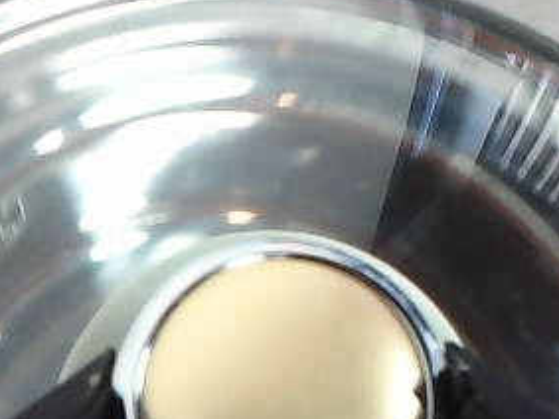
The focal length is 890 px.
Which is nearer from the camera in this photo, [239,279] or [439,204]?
[239,279]

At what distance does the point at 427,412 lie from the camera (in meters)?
0.113

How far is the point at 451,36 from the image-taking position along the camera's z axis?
0.226 meters

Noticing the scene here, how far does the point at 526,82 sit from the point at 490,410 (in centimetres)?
13.6

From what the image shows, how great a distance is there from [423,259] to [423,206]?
0.016 metres

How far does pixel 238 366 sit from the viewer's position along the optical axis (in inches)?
4.37

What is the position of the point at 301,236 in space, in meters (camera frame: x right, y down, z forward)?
(0.003, 0.004, 0.126)

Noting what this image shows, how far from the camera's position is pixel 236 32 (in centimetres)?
22.6

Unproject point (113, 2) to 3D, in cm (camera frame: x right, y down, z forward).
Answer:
(-4.0, -4.9, 21.4)

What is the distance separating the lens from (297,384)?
0.110 metres

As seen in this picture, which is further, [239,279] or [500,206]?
[500,206]

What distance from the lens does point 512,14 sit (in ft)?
1.404

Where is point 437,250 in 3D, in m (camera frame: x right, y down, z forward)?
(0.044, 0.011, 0.251)

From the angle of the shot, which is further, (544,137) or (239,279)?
(544,137)

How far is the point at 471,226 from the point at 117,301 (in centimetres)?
13.1

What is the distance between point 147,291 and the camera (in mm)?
131

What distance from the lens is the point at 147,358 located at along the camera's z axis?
11.2 cm

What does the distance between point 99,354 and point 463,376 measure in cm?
5.3

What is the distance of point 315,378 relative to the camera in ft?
0.363

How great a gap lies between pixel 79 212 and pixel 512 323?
0.120 metres

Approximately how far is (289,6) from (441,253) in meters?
0.081
